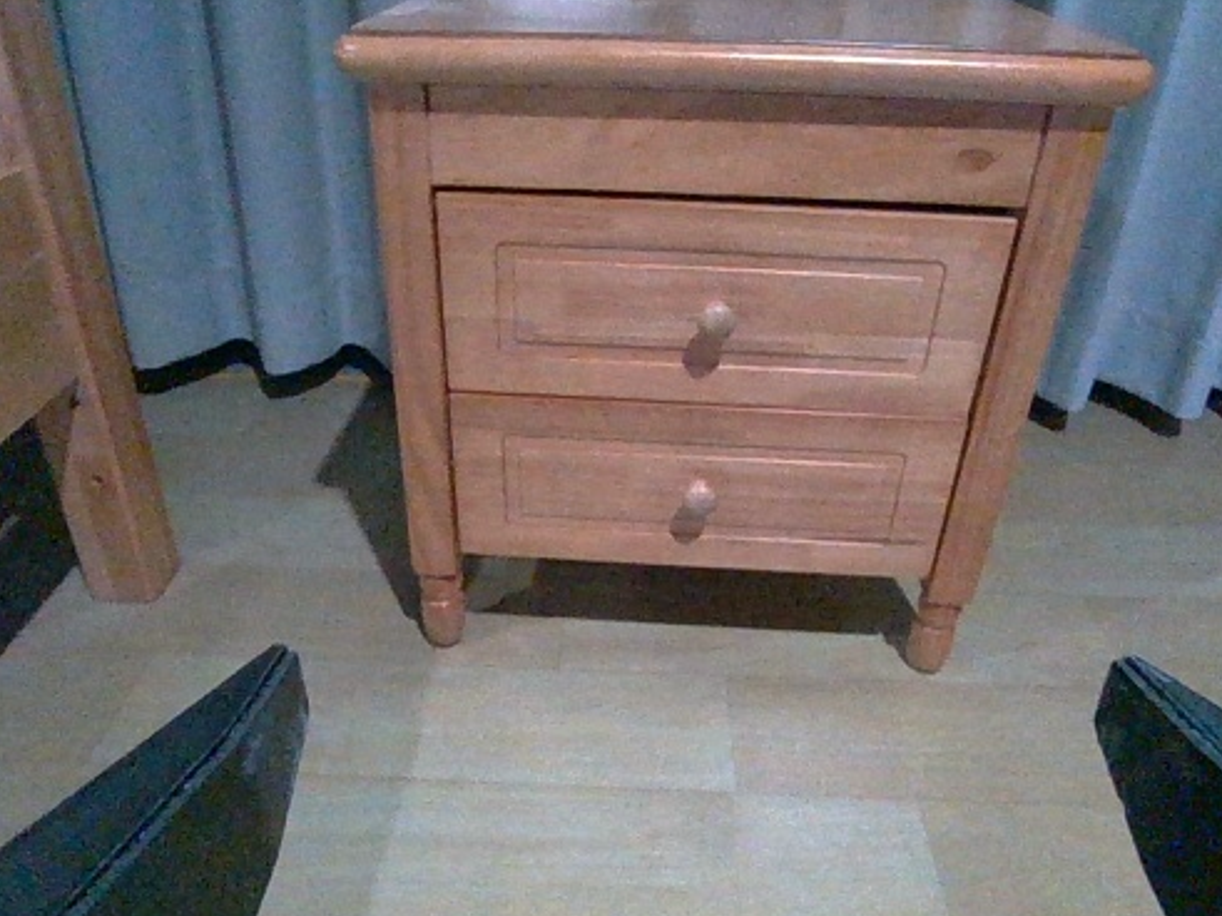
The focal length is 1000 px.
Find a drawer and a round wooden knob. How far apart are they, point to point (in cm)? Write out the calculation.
Drawer: pixel (645, 299), depth ≈ 64.4 cm
Round wooden knob: pixel (718, 319), depth ≈ 64.6 cm
Difference in the image plane ≈ 4.9 cm
Depth difference = 64.6 − 64.4 = 0.2 cm
Straight-line distance = √(difference in the image plane² + depth difference²) = √(4.9² + 0.2²) = 4.9 cm
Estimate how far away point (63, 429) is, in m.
0.761
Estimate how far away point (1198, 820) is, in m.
0.086
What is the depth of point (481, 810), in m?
0.702
